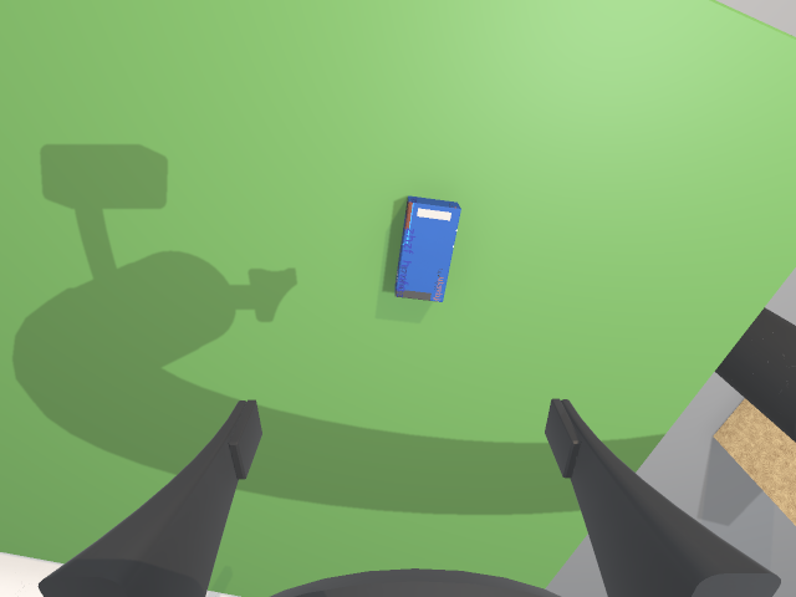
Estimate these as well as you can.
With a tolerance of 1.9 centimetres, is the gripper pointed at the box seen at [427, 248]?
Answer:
no
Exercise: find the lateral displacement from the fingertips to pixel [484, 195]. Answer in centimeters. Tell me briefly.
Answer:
The side-to-side move that centers the gripper on pixel [484, 195] is 6.4 centimetres to the right.
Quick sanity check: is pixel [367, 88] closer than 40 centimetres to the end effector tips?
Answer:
yes
